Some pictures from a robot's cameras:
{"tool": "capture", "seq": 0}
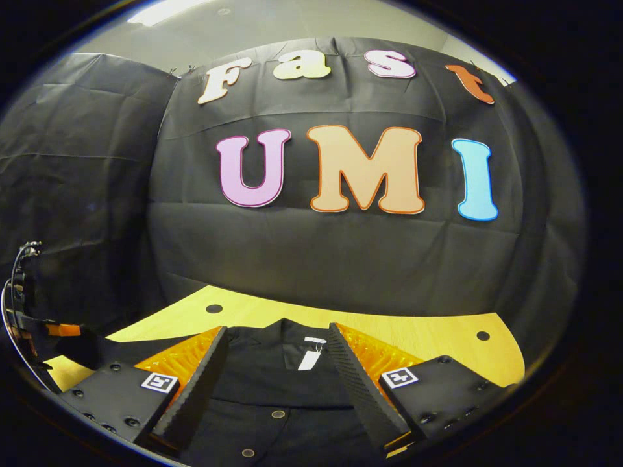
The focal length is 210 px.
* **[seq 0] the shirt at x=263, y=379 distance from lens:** 32.0 cm
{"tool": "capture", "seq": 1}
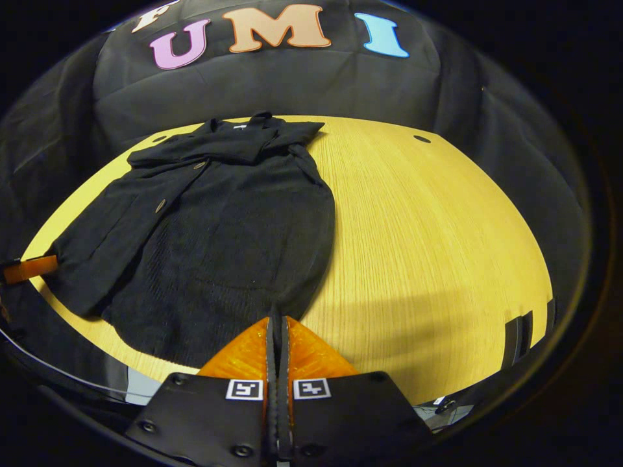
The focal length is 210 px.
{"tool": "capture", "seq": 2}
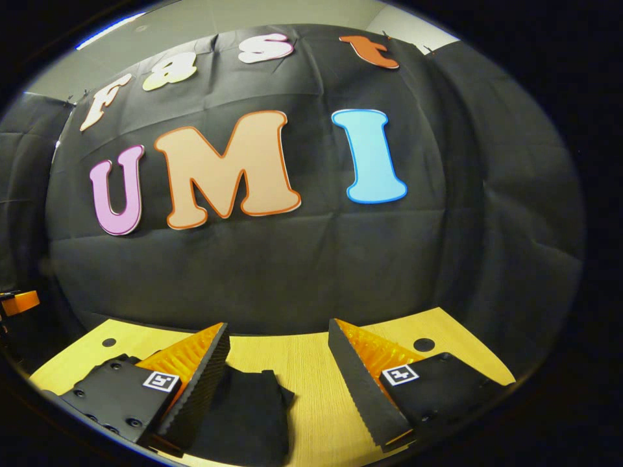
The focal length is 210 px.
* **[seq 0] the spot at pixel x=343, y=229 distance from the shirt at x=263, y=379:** 52.4 cm
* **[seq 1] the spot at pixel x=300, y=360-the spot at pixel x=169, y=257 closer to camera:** The spot at pixel x=300, y=360
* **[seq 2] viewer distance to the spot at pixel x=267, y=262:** 51.5 cm
